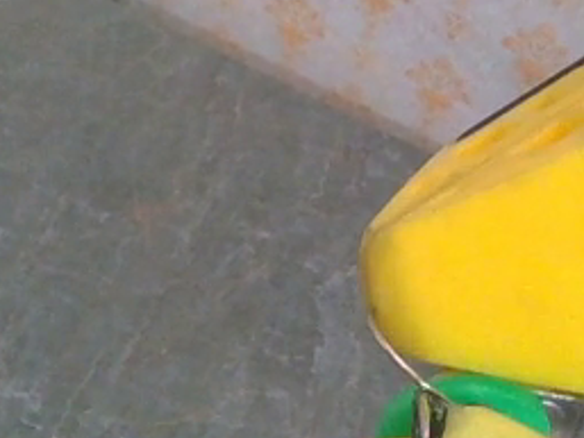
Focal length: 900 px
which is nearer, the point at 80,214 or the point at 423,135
The point at 80,214
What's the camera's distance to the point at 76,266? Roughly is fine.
56cm
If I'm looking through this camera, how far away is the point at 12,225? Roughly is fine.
58cm
